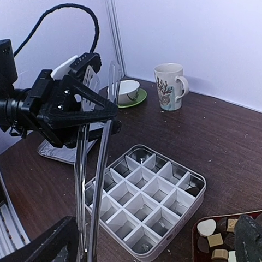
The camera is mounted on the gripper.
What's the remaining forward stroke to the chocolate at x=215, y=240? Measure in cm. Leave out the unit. 10.0
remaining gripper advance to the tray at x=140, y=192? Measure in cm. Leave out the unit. 18.5
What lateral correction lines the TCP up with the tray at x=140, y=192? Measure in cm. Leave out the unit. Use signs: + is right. -2.3
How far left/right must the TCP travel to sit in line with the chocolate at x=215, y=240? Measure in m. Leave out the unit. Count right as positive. 0.102
